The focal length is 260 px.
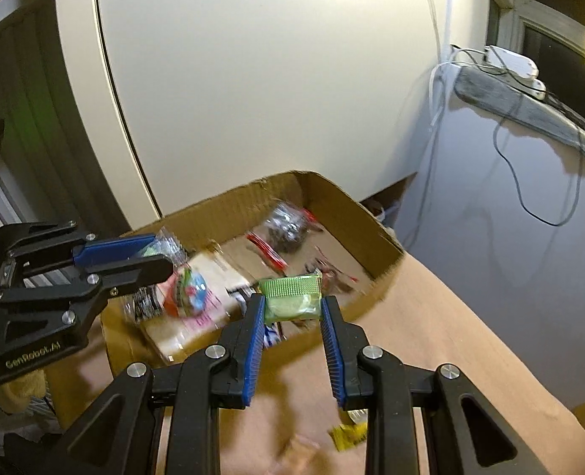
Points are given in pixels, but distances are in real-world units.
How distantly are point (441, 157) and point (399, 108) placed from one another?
0.692ft

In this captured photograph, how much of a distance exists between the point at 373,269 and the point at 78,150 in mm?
427

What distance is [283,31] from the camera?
0.781 feet

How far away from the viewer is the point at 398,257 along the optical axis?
21.7 centimetres

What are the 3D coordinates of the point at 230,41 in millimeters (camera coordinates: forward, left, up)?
(216, 66, 211)

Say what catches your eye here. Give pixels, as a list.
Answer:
- clear wrapper (168, 245)

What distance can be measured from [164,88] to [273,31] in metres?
0.14

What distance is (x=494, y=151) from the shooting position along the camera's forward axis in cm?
43.0

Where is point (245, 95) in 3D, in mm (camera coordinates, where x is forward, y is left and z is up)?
(273, 55, 168)

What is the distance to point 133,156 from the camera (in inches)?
9.14

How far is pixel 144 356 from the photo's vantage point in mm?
198

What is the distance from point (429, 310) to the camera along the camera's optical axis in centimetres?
23.5

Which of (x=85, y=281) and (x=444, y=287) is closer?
(x=85, y=281)

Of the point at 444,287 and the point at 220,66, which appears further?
the point at 444,287

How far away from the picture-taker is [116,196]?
0.787ft

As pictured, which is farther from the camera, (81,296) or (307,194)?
(307,194)

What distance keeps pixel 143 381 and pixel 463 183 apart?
27.54 inches

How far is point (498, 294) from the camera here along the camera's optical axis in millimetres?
551
